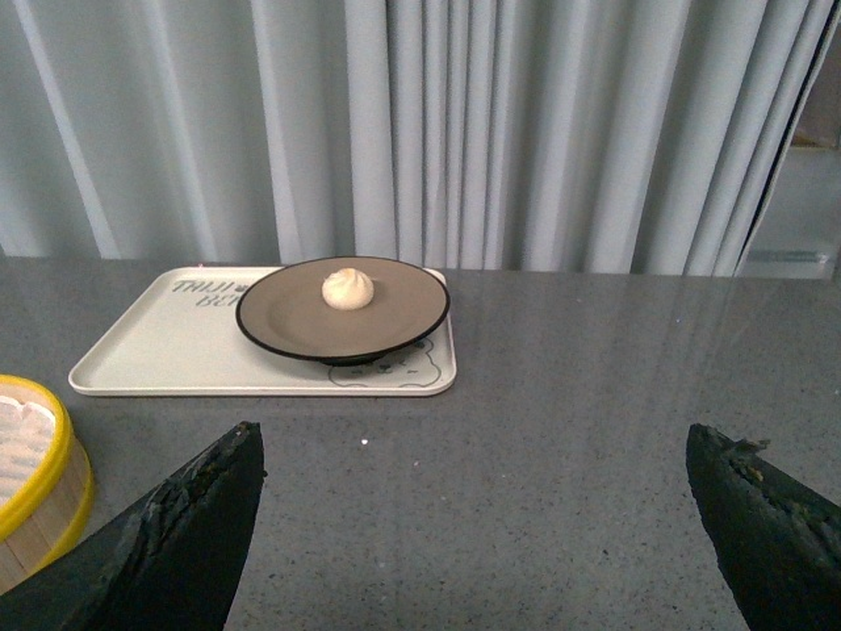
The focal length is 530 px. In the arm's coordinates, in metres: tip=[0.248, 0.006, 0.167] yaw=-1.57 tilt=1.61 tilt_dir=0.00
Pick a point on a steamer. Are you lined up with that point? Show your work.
Steamer: pixel (33, 480)
Where the gripper would land if lowered straight down: below the image
Error right in the image ~ -0.253 m
Error up in the image ~ 0.161 m
Image right, in the arm's axes = (cos(yaw), sin(yaw)) = (cos(-1.57), sin(-1.57)) = (0.001, -1.000)
Image up, in the arm's axes = (-sin(yaw), cos(yaw)) = (1.000, 0.001)
Move = error right * image right + error up * image up = -0.253 * (0.001, -1.000) + 0.161 * (1.000, 0.001) = (0.161, 0.253) m
Target = tip + move = (0.248, 0.006) + (0.161, 0.253) = (0.409, 0.259) m
Length of the move = sqrt(0.161**2 + 0.253**2) = 0.300 m
Lined up (within 0.02 m)? 0.300 >= 0.02, so no
